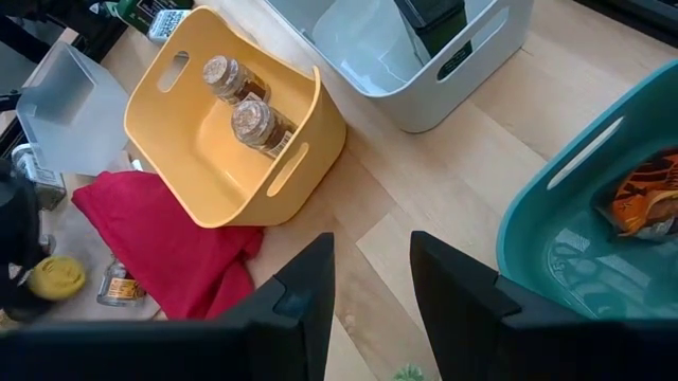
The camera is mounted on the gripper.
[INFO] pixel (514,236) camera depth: 17.3cm
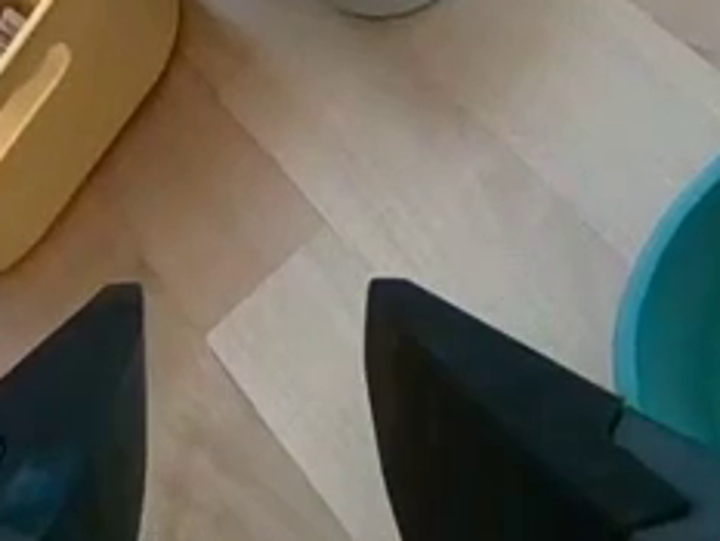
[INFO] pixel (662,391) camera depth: 18.8cm
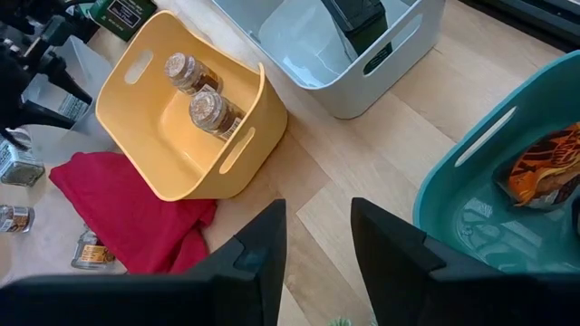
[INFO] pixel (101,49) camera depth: 53.0cm
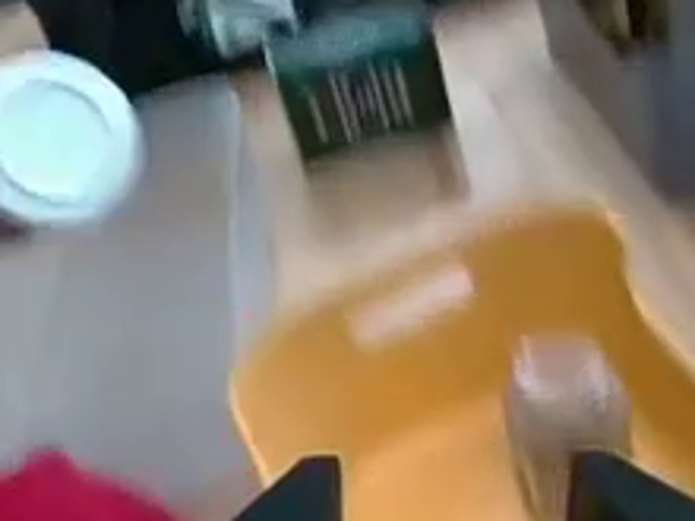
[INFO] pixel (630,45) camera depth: 52.4cm
